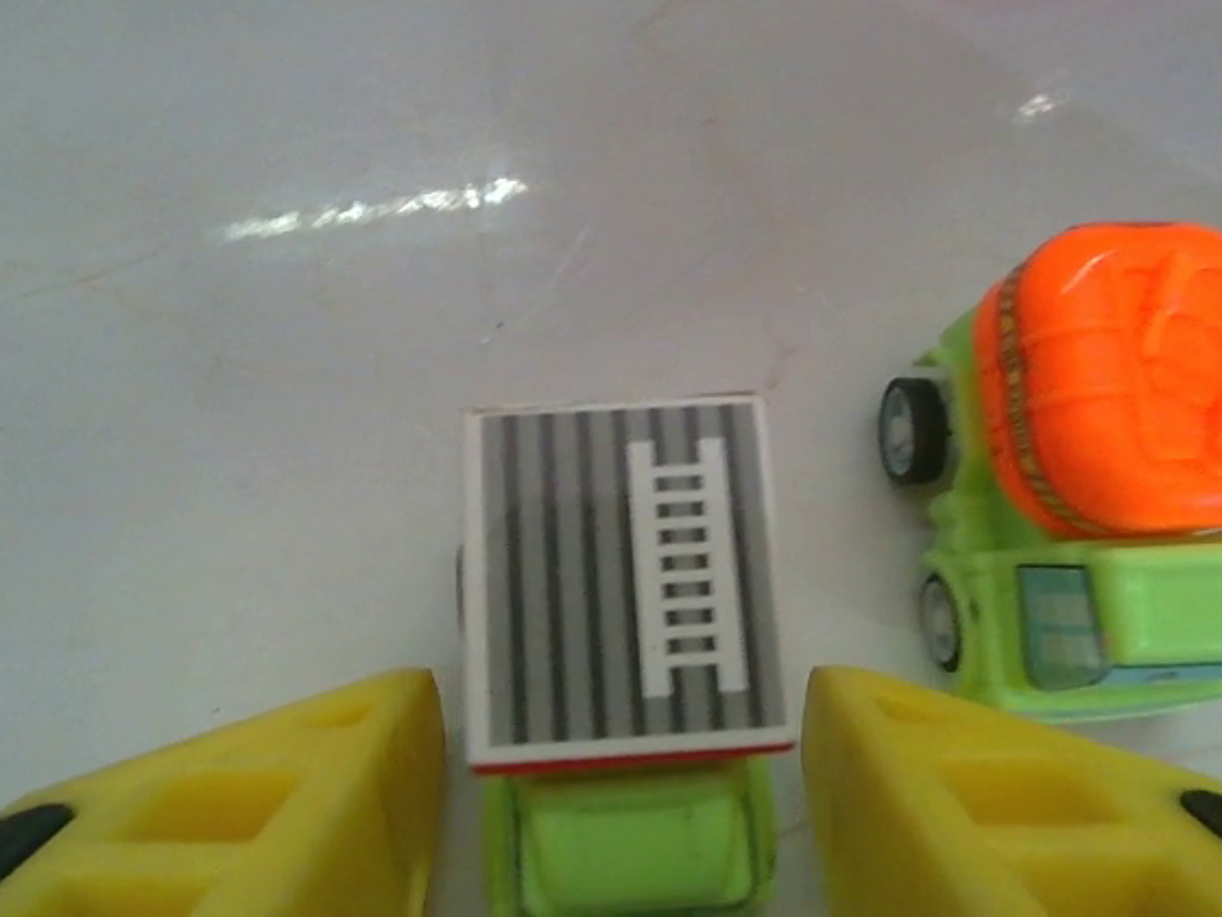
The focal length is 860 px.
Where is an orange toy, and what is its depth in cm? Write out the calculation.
Pixel: (1142, 387)
Endpoints: (1134, 226), (1146, 534)
Apparent size = sqrt((1146 - 1134)^2 + (534 - 226)^2) = 308 px
Physical size: about 2.8 cm
Distance = focal length * physical size / apparent size = 860 * 2.8 / 308 = 7.8 cm
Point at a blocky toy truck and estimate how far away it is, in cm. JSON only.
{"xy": [1109, 415], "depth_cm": 7.4}
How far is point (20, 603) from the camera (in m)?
0.10
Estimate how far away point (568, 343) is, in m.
0.11
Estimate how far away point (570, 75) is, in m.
0.12
